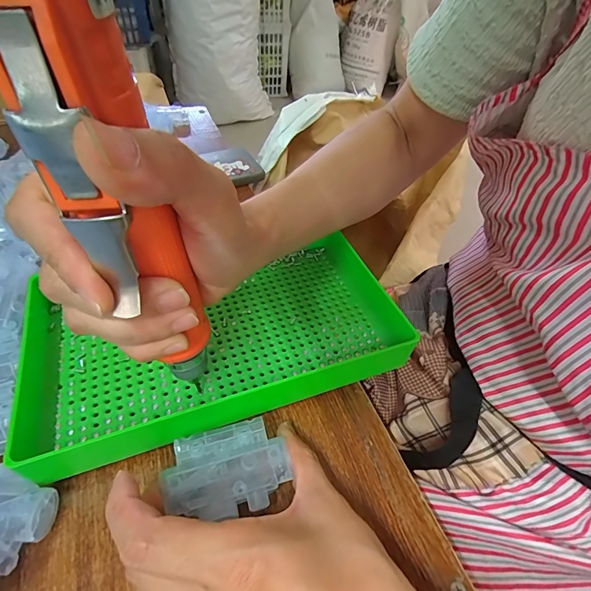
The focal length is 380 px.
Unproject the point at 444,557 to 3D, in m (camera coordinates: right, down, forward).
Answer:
(0.080, 0.140, 0.205)

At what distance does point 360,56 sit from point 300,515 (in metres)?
2.550

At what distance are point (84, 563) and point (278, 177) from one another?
1.351 ft

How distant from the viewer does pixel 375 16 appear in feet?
6.881

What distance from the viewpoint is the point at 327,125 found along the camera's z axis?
1.613 feet

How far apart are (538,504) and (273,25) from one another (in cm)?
243.2

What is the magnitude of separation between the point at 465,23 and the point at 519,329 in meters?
0.211

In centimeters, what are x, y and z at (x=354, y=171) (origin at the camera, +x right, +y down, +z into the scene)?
(4.4, -9.2, 28.1)

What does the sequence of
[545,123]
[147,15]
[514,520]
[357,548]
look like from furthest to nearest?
[147,15] > [514,520] > [545,123] > [357,548]

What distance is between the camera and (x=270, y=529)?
16.2 centimetres

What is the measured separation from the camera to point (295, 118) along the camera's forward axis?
45.3 cm

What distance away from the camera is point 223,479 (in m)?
0.203

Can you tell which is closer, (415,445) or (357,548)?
(357,548)

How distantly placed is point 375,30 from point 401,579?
2565 millimetres

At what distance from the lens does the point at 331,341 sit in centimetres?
28.6

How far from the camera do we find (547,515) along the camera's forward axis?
0.270 metres

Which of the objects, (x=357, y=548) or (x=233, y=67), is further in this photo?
(x=233, y=67)

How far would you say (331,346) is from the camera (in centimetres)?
28.3

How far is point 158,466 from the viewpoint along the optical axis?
0.231m

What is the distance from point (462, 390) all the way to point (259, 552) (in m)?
0.217

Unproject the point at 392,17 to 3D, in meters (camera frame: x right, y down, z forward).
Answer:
(0.533, -1.525, 2.073)

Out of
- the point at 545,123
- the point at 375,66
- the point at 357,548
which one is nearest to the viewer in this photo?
the point at 357,548

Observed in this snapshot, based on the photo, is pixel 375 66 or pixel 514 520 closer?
pixel 514 520
